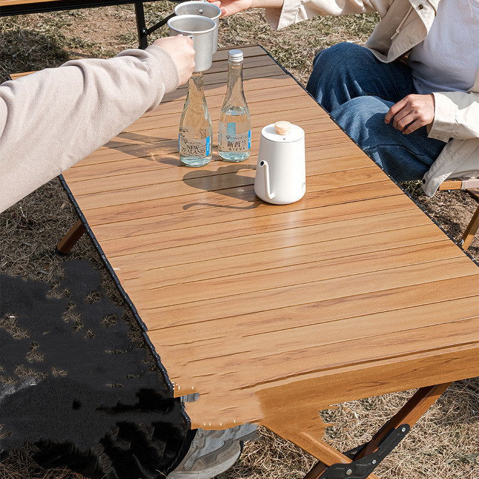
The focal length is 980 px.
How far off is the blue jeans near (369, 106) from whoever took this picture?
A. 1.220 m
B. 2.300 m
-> B.
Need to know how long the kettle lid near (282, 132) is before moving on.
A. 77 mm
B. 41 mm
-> A.
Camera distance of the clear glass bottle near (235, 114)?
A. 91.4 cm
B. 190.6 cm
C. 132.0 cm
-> B.
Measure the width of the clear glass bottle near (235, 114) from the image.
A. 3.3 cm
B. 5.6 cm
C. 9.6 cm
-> B.
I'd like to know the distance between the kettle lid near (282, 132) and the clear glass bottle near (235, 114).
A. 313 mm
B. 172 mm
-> B.
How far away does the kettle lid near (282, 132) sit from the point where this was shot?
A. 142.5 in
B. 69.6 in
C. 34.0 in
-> B.
